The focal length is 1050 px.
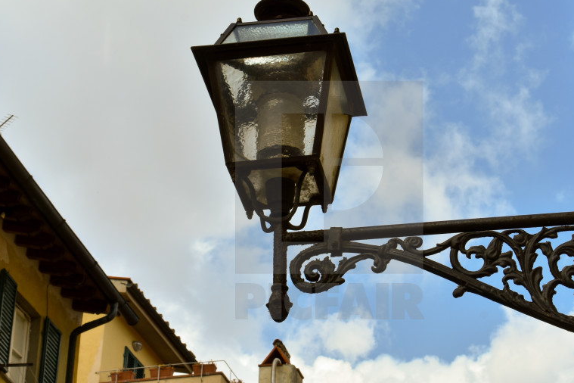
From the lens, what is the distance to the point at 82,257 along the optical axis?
13.0 meters

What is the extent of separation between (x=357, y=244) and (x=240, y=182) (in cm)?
47

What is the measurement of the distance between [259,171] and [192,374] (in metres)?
17.7

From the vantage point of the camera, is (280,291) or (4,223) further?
(4,223)

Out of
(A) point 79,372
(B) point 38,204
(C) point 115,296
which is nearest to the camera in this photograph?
(B) point 38,204

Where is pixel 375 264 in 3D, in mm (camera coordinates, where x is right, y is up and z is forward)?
(289, -238, 3434)

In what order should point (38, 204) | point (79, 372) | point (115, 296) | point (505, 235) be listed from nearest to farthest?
point (505, 235) < point (38, 204) < point (115, 296) < point (79, 372)

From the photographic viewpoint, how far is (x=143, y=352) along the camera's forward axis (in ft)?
74.6

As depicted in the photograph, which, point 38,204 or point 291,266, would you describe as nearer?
point 291,266

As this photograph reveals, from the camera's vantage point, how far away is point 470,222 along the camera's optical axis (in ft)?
11.1

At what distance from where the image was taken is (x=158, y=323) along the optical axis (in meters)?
21.7

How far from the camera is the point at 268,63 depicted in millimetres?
3747

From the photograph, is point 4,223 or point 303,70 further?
point 4,223

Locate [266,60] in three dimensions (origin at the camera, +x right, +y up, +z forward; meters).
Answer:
(-0.07, 0.47, 3.75)

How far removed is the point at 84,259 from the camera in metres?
13.0

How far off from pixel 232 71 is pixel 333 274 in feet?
2.80

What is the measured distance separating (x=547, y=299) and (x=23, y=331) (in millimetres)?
10233

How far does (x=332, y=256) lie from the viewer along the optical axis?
3.48m

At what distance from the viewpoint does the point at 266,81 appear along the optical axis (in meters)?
3.74

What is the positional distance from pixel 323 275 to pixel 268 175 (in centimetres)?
42

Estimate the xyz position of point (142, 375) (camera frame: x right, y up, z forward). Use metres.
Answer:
(-2.95, -3.76, 21.75)

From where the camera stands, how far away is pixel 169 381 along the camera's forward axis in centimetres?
2069

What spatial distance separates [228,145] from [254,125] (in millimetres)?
121
